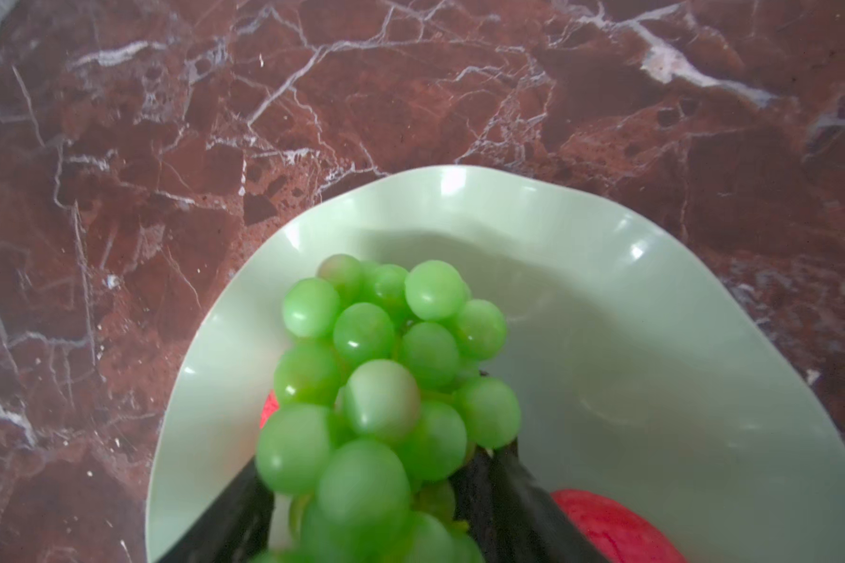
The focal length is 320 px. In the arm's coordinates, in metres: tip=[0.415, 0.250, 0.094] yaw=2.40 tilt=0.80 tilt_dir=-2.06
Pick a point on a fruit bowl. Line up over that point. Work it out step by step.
Fruit bowl: pixel (672, 417)
Spot straight below the gripper: (415, 428)
Error right in the image ~ 0.099 m
Error up in the image ~ 0.009 m
Image right, in the arm's axes = (cos(yaw), sin(yaw)) = (cos(2.40), sin(2.40)) = (-0.737, 0.675)
Image up, in the arm's axes = (-sin(yaw), cos(yaw)) = (-0.675, -0.737)
Move = error right * image right + error up * image up = 0.099 * (-0.737, 0.675) + 0.009 * (-0.675, -0.737) = (-0.079, 0.060) m
Goal = tip + move = (0.415, 0.250) + (-0.079, 0.060) = (0.336, 0.310) m
Length of the move = sqrt((-0.079)**2 + 0.060**2) = 0.099 m
Lined up before moving (within 0.02 m)? 0.099 >= 0.02, so no
